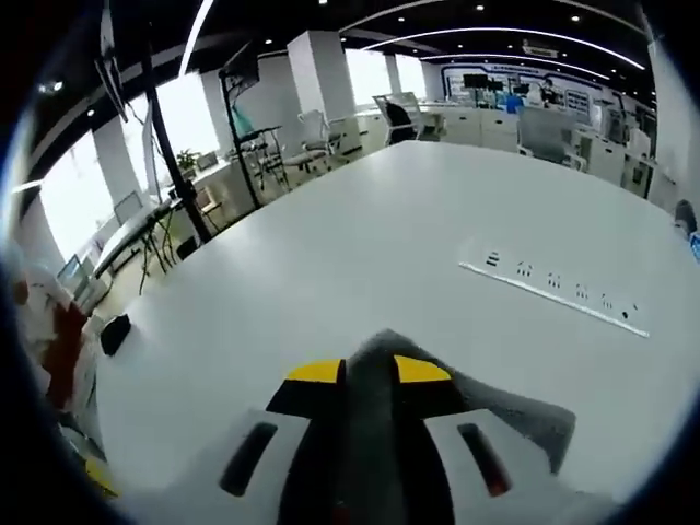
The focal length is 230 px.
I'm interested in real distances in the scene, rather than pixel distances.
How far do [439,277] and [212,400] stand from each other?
26.9 centimetres

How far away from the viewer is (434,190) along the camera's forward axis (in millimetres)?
414

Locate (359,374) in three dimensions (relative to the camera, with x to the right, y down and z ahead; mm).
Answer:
(-1, 95, 168)

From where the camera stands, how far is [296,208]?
458 mm

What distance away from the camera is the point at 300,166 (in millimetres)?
2699

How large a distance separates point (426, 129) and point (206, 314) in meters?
2.82

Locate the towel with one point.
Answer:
(482, 406)

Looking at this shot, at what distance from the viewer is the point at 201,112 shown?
287.8 cm

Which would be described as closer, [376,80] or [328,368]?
[328,368]

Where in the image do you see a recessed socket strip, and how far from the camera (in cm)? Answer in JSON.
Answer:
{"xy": [557, 288], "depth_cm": 18.6}

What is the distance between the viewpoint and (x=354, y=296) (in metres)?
0.24

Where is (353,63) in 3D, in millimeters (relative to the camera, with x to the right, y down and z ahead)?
(-163, -4277, 3840)

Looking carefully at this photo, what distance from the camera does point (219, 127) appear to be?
3.25 metres

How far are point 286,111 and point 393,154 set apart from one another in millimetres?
4359

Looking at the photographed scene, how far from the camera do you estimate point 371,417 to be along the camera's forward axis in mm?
137

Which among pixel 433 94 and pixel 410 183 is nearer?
pixel 410 183

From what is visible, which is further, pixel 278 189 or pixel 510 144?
pixel 278 189

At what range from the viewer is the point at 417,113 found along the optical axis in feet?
6.80

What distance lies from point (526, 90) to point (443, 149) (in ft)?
17.69
